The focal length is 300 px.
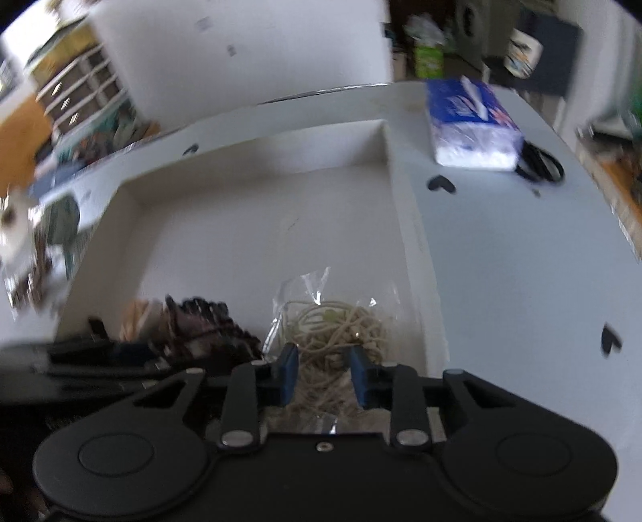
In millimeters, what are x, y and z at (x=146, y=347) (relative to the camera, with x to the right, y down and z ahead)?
(-116, 43, 163)

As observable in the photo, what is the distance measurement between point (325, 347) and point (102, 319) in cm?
25.7

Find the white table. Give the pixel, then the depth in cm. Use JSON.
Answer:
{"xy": [522, 257], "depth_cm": 20.6}

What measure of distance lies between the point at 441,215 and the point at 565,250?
12.1cm

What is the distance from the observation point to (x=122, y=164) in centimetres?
43.2

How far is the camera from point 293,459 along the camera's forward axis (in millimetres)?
51

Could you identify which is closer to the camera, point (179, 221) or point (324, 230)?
point (324, 230)

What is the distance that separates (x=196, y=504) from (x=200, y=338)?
0.14 meters

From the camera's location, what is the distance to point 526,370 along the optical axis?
0.536ft

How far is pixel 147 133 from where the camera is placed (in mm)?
1070

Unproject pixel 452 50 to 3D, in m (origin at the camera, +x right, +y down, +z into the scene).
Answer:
(1.222, -2.246, 2.104)

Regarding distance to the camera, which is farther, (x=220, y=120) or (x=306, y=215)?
(x=220, y=120)

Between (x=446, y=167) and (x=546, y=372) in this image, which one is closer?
(x=546, y=372)

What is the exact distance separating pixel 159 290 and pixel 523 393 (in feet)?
1.02

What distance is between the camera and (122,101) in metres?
0.93

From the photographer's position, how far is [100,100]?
2.560 feet

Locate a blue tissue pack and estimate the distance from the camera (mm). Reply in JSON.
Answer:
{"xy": [470, 125], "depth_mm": 225}

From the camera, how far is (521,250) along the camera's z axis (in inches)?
8.22

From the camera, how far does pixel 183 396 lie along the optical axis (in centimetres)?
7.0
